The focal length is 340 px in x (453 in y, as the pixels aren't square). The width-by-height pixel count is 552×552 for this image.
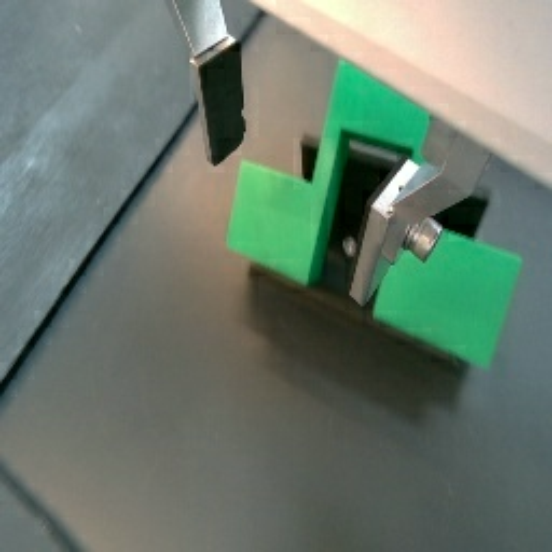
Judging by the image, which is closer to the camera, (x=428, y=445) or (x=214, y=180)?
(x=428, y=445)

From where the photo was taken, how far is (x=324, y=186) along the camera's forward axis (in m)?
0.198

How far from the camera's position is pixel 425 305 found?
179 mm

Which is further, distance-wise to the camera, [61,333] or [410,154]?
[61,333]

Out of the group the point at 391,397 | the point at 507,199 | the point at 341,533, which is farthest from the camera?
the point at 507,199

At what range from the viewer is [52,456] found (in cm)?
21.5

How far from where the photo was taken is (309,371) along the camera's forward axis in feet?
0.704

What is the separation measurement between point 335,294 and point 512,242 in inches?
5.16

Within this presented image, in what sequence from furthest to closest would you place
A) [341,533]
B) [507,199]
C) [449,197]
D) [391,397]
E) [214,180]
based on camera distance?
[214,180], [507,199], [391,397], [341,533], [449,197]

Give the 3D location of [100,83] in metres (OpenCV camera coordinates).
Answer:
(-0.152, -0.129, 0.298)

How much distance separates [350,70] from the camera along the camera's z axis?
0.620ft

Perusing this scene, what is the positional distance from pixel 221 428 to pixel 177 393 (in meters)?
0.036

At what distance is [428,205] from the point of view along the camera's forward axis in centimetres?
10.2

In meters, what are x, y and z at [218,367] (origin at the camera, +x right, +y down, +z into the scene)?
(-0.034, 0.046, 0.225)

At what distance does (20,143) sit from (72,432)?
0.173 meters

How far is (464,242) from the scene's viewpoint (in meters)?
0.170

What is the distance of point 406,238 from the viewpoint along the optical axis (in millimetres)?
111

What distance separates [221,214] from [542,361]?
0.232 metres

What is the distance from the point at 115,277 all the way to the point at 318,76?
243 millimetres

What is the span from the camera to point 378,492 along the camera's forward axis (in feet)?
0.592

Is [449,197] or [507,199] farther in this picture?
[507,199]

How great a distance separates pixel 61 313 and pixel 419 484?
0.873 feet

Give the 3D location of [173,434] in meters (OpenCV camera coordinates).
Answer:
(-0.060, 0.075, 0.210)
